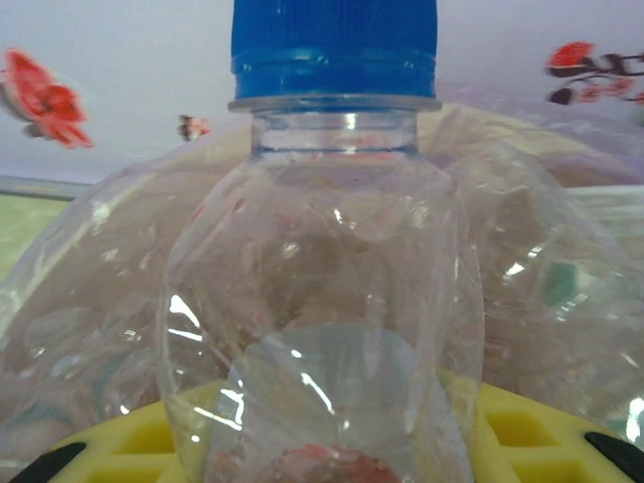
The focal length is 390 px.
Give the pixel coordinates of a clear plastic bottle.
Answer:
[332, 252]

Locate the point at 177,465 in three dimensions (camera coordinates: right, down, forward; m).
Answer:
(-0.022, 0.033, 0.058)

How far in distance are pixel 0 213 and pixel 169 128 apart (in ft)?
0.779

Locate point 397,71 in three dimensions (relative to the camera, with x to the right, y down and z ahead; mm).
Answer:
(10, -23, 53)

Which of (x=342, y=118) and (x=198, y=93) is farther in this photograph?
(x=198, y=93)

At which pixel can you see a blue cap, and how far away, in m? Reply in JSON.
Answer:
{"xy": [334, 45], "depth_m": 0.050}

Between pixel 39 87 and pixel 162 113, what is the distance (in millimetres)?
119

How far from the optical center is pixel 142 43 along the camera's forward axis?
34.0cm

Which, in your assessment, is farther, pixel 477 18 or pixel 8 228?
pixel 8 228

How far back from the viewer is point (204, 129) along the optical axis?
419mm

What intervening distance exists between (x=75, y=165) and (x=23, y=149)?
0.186ft

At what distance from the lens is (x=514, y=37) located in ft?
1.029

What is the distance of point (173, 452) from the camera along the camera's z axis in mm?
62

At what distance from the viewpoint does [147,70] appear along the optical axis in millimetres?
363

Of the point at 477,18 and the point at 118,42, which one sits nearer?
the point at 477,18

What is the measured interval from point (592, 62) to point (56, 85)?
1.620ft

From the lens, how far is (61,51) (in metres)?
0.352

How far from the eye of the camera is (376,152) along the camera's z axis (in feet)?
0.199

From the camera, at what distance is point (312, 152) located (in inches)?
2.38
